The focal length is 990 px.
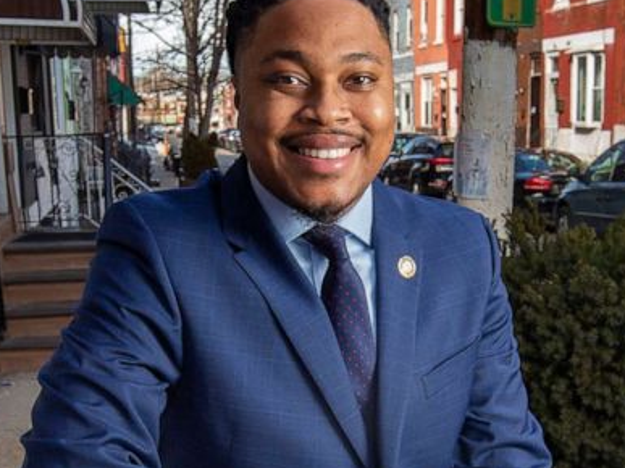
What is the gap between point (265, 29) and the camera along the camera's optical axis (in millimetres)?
1543

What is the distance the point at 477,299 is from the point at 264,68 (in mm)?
520

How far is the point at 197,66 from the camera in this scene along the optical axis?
75.9 feet

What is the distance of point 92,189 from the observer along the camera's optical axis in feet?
38.4

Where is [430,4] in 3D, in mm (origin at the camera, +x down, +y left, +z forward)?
(-9435, -4901, 41813)

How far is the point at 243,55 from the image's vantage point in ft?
5.23

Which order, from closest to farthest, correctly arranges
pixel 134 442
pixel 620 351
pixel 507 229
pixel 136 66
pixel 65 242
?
pixel 134 442
pixel 620 351
pixel 507 229
pixel 65 242
pixel 136 66

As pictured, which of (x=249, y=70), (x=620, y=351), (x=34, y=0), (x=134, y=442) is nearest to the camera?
(x=134, y=442)

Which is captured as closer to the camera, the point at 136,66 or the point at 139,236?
the point at 139,236

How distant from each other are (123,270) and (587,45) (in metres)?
28.3

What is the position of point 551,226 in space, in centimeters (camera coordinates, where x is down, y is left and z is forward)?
(-2, -91, 375)

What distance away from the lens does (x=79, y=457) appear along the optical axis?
128 centimetres

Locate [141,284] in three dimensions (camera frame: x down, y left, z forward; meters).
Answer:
(0.08, 0.25, 1.44)

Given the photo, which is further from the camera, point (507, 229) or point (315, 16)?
point (507, 229)

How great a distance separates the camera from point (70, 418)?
1316mm

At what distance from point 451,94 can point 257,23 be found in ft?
125

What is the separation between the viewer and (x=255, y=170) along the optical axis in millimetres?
1557

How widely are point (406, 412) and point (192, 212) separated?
1.49 feet

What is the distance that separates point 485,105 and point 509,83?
14cm

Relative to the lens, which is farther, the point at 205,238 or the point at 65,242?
the point at 65,242

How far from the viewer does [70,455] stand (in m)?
1.29

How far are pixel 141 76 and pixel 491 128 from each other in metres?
53.9

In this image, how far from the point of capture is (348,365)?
1501 mm
